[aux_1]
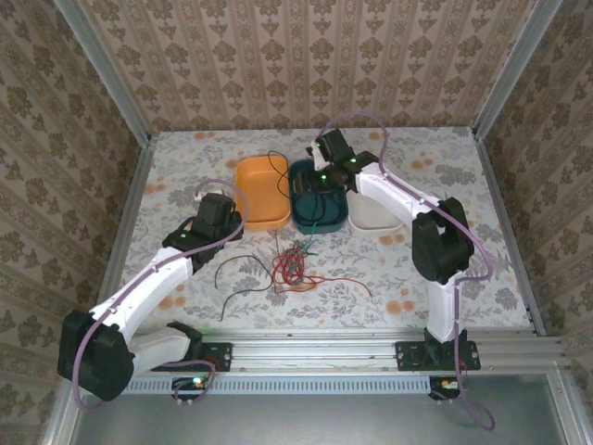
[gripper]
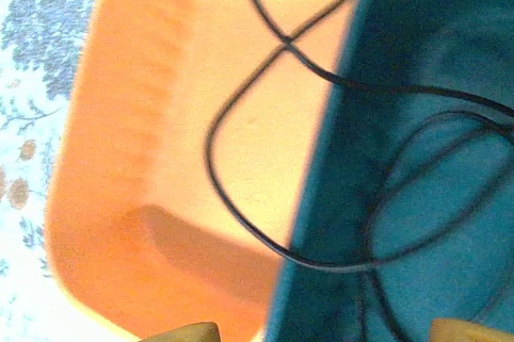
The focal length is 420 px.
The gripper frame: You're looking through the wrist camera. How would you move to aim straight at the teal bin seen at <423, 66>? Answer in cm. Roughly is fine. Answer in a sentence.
Shift it 5 cm to the right and 4 cm up.

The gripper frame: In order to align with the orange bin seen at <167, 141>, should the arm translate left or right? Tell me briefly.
Going by the photo, left.

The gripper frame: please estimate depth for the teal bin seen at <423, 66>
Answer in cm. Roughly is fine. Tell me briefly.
Depth: 21 cm.

